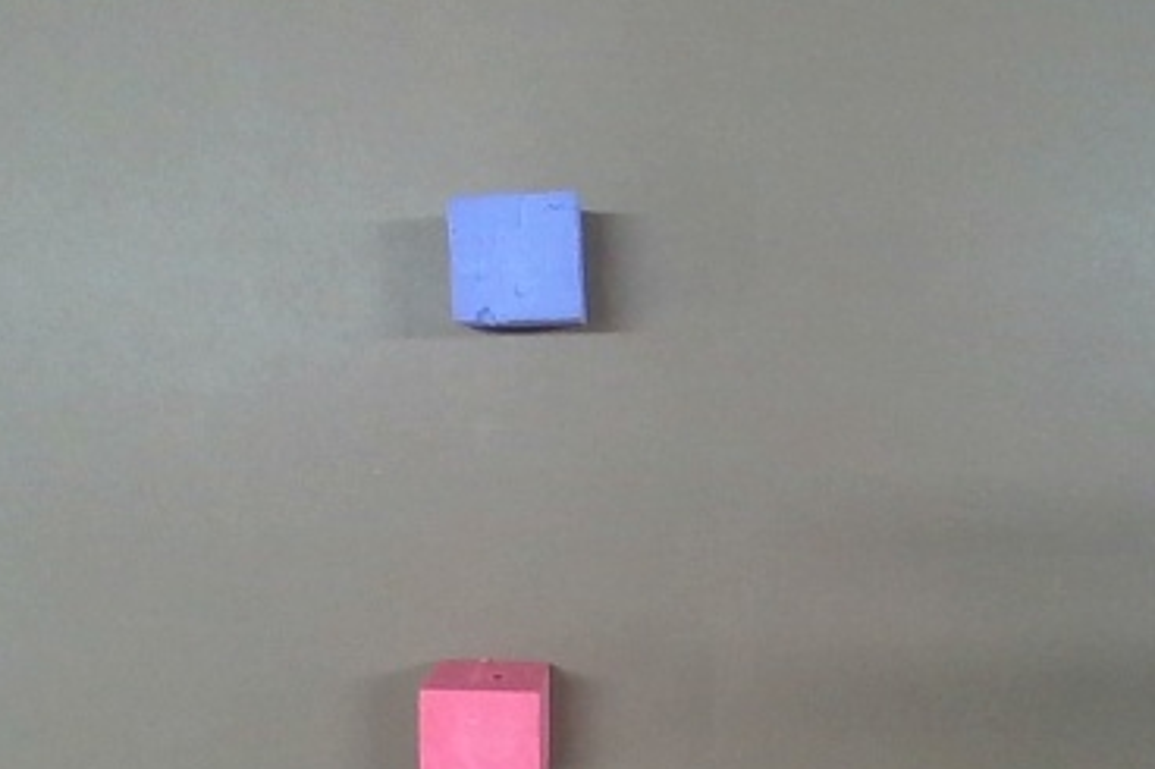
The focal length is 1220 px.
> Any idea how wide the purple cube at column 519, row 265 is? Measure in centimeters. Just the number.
6.4
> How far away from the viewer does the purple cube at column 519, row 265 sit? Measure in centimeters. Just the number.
57.6
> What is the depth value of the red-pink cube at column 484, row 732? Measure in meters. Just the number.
0.598
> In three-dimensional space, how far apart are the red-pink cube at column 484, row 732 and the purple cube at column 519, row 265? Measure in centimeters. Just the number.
22.7
